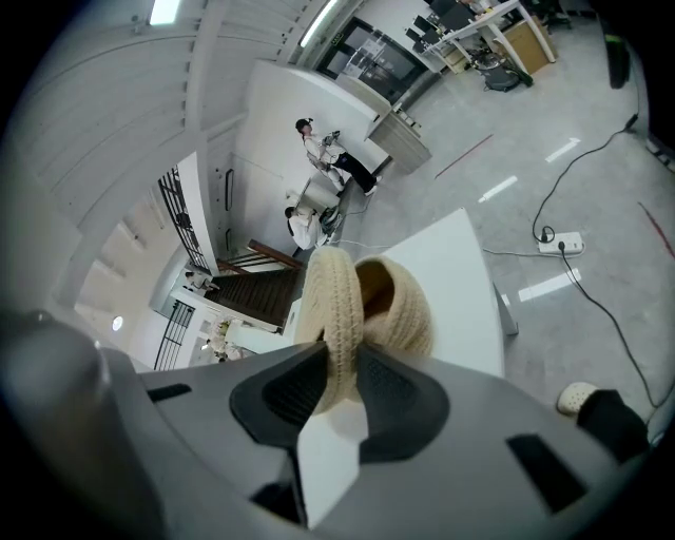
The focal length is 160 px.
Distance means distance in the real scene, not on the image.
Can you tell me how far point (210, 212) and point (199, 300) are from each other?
174.7 cm

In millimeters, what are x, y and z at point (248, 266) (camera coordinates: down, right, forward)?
(-51, -2575, 3956)

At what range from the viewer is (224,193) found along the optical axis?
9.618 ft

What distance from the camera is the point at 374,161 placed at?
94.39 inches

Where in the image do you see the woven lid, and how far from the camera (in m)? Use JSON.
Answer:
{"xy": [335, 307], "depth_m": 0.103}

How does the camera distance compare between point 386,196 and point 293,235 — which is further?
point 293,235

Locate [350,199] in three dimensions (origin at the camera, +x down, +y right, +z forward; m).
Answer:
(-1.061, 0.117, 2.355)

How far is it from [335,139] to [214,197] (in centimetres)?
277.2

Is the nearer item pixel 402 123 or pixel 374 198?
pixel 402 123

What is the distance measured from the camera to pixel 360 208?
7.686 feet

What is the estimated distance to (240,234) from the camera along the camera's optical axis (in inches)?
171.56

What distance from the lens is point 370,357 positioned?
0.09m

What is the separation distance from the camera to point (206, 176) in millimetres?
1870

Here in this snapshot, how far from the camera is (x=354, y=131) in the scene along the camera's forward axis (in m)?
2.04

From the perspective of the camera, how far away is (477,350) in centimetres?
10.4

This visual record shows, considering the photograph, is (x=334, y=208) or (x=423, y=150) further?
(x=334, y=208)

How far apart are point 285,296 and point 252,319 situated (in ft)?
2.70

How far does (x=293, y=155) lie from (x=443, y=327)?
3.26m
